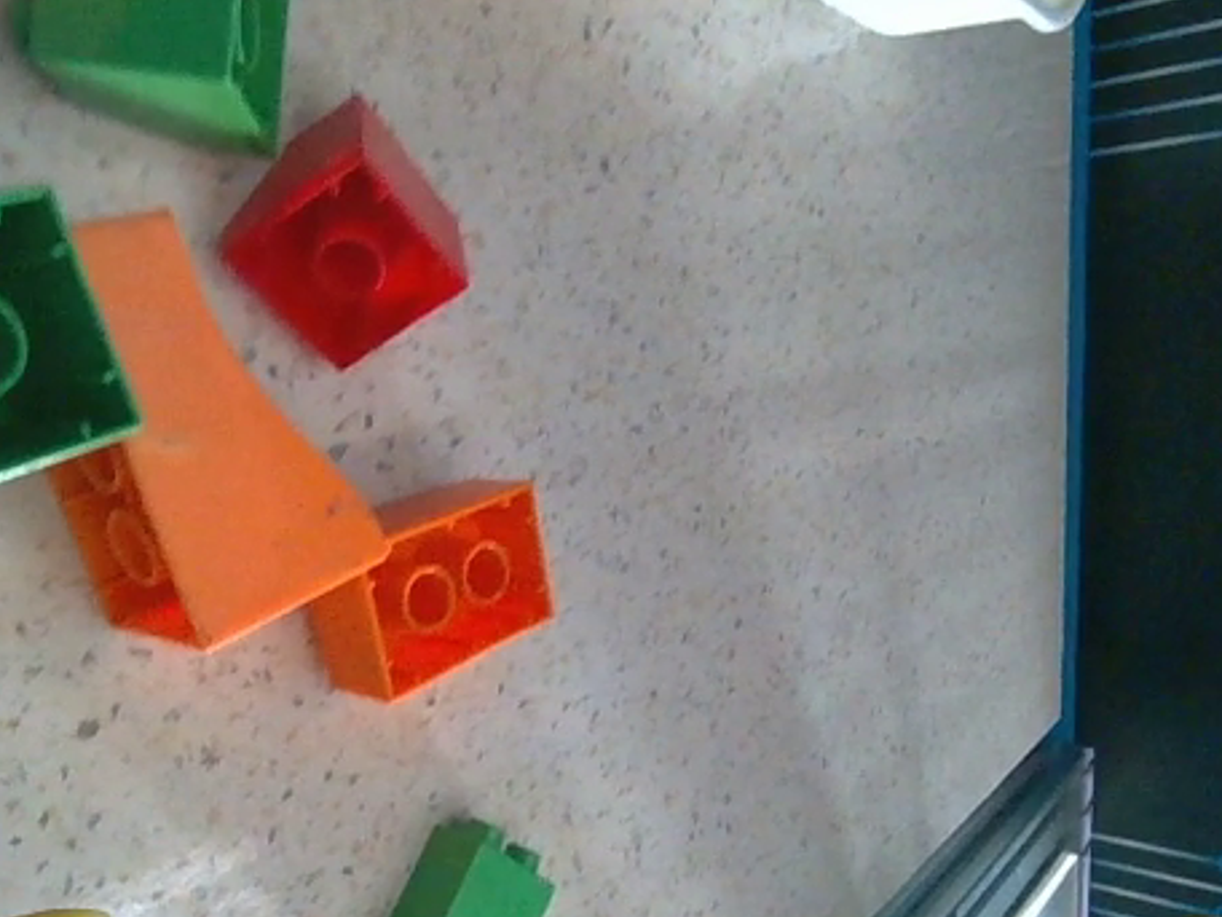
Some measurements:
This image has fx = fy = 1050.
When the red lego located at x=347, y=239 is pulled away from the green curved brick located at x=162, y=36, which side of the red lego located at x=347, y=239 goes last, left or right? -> left
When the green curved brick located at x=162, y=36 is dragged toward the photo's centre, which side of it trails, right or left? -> left
